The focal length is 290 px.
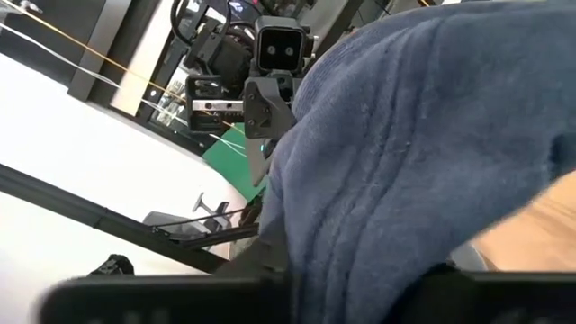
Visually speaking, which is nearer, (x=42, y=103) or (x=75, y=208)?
(x=75, y=208)

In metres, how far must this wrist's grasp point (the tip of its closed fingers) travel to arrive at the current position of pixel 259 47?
0.239

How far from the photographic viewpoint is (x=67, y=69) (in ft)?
9.423

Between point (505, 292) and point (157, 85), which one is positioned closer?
point (505, 292)

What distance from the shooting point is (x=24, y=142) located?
2474 mm

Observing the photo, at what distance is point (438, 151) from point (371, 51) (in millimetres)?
33

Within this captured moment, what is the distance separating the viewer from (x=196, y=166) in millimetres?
3287

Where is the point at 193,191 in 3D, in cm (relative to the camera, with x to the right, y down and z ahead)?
(-106.8, 29.9, 311.9)

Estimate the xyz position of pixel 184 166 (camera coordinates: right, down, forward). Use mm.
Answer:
(-1201, 32, 3217)

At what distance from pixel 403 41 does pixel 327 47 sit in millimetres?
974

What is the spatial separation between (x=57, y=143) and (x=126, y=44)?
1.148 meters

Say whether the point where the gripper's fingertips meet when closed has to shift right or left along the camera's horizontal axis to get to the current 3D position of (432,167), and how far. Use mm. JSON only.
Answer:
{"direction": "right", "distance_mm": 22}

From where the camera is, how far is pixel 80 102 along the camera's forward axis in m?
2.926

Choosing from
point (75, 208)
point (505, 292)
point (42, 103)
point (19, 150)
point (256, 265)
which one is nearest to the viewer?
point (505, 292)

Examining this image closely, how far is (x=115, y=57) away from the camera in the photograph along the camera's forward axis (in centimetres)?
291.5

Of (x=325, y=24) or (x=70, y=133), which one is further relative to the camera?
(x=70, y=133)

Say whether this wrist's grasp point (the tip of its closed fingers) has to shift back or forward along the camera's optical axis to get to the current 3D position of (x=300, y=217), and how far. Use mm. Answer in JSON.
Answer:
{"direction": "back", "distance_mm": 32}

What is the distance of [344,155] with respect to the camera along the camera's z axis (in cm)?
7.7

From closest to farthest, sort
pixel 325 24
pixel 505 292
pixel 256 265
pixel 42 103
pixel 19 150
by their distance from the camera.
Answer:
1. pixel 505 292
2. pixel 256 265
3. pixel 325 24
4. pixel 19 150
5. pixel 42 103

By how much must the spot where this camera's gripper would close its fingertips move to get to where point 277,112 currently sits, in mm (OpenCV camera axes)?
(-25, -62, 143)

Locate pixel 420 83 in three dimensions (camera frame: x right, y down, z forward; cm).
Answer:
(3.1, -1.9, 7.1)

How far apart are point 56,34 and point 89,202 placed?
10.286 ft

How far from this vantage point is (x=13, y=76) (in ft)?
8.849

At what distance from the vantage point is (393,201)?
68 millimetres

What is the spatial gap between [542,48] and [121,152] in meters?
3.340

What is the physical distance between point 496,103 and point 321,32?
1.046m

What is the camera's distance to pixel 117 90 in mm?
3029
